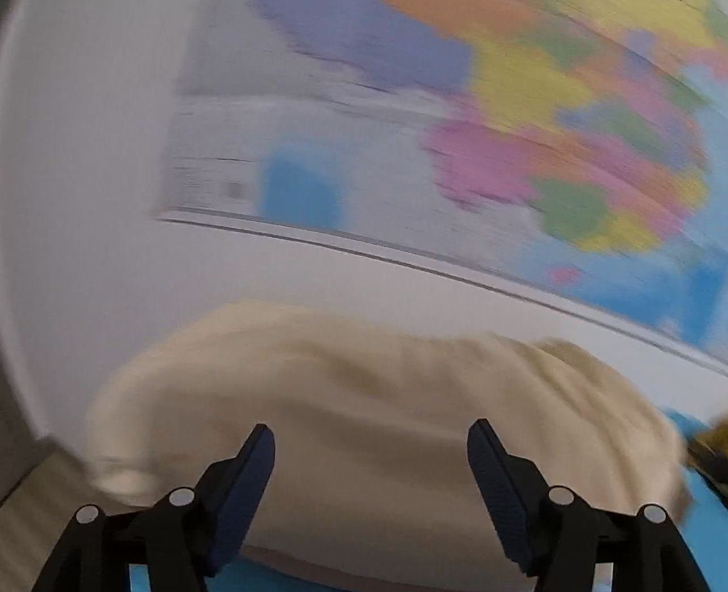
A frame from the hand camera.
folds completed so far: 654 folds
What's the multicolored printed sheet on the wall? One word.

Map

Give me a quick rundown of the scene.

A crumpled beige cloth sits in front of the camera, with two black gripper fingers at the bottom of the frame. Behind it is a white wall with a colorful map on it. Bits of a bright blue surface show below and to the right of the cloth, and the image is a little blurry.

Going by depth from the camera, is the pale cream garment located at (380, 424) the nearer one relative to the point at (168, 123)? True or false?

True.

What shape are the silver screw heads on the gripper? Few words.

Round, like small discs

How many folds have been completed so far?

654 folds have been completed so far.

